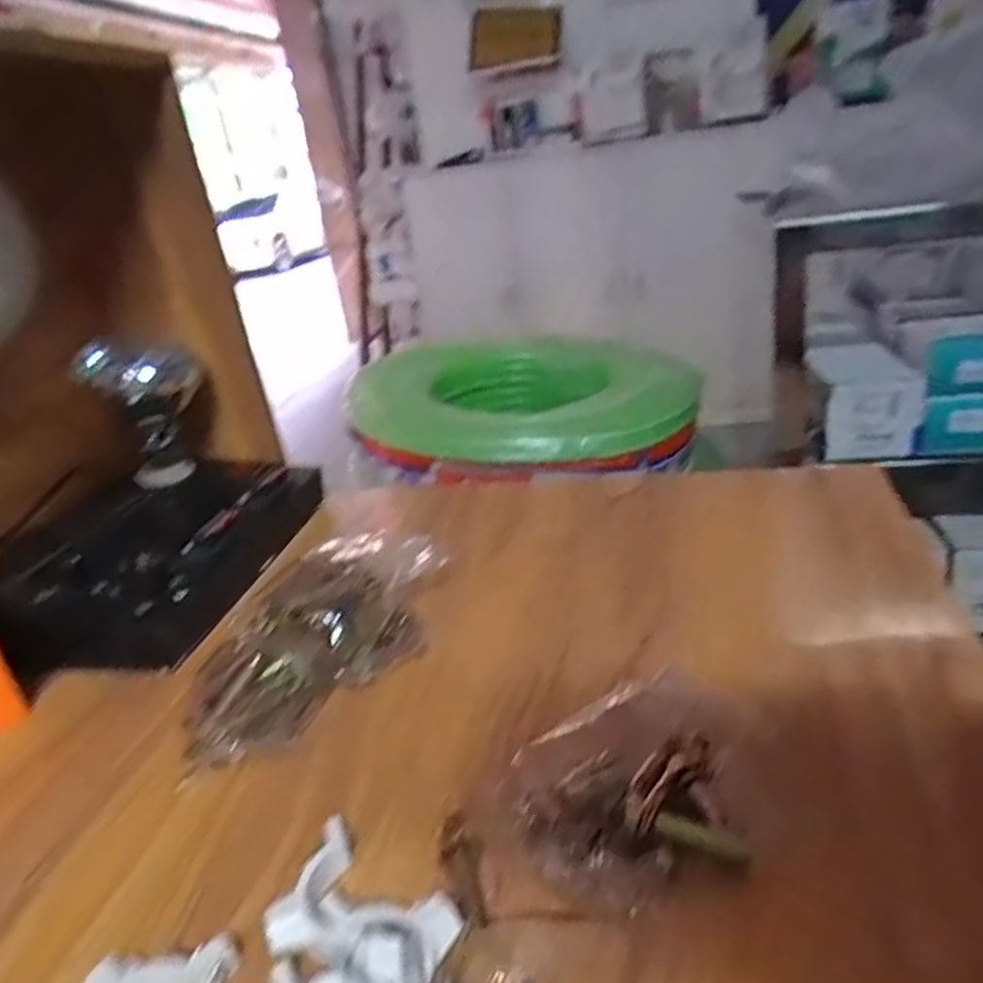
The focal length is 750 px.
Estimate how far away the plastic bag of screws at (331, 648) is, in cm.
53.0
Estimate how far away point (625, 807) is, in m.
0.340
